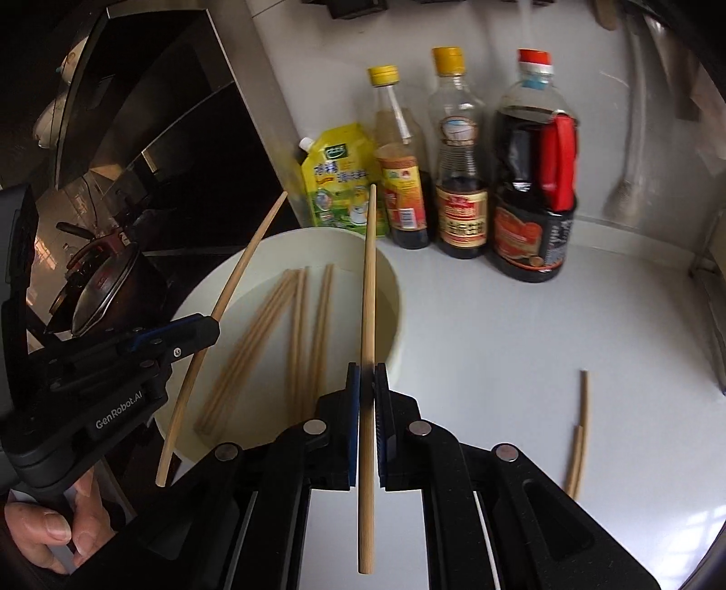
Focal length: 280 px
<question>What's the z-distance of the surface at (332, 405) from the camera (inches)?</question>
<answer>around 3.7 in</answer>
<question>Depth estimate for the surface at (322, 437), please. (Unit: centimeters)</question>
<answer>around 7.3 cm</answer>
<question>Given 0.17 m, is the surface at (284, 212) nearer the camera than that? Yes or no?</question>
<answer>no</answer>
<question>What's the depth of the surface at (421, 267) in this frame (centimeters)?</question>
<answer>around 35.8 cm</answer>
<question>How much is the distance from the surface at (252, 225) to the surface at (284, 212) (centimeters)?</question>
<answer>around 8.8 cm</answer>
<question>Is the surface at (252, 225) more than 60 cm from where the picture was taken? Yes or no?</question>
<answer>no</answer>
